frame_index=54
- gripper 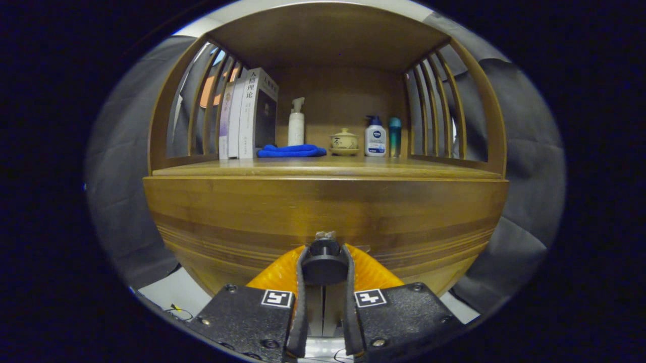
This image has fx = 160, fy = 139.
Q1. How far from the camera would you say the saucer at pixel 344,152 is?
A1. 15.8 inches

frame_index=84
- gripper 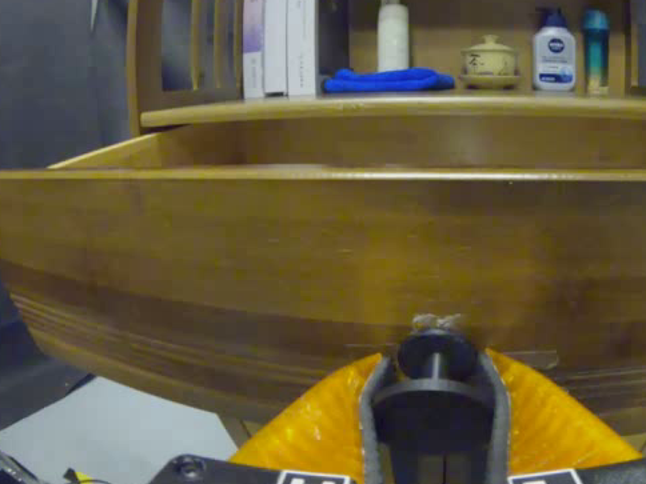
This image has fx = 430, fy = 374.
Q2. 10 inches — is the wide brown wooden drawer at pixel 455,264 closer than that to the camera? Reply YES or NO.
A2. YES

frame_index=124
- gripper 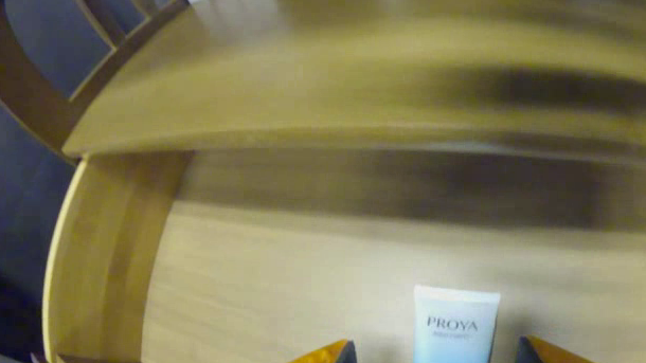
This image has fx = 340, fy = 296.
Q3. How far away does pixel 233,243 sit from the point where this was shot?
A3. 9.4 inches

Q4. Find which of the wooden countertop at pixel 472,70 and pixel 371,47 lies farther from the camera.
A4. Pixel 371,47

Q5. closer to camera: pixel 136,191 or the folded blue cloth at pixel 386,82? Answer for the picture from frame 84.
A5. Pixel 136,191

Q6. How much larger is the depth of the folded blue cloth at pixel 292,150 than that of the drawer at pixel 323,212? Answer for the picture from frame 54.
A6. 8.1 inches

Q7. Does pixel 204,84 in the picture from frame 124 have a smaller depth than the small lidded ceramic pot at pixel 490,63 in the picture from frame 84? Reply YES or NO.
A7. YES

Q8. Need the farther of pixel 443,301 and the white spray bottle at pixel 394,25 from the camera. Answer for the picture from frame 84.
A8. The white spray bottle at pixel 394,25

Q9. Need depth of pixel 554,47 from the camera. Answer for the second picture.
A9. 18.1 inches

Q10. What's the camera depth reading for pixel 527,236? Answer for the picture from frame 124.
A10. 6.4 inches

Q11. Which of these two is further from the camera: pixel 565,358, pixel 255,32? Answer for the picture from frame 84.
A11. Pixel 255,32

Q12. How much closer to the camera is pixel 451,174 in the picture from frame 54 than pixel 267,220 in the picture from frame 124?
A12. 4.5 inches

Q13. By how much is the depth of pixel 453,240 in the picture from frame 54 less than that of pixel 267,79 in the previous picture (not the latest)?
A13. 13.9 inches

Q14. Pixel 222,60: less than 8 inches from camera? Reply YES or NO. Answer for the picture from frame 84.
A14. NO

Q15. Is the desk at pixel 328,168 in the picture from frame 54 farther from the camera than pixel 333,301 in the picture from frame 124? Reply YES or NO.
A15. NO

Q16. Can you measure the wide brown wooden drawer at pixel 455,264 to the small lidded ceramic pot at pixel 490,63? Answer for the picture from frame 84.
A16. 17.9 inches

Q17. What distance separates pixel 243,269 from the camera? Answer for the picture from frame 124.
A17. 8.9 inches

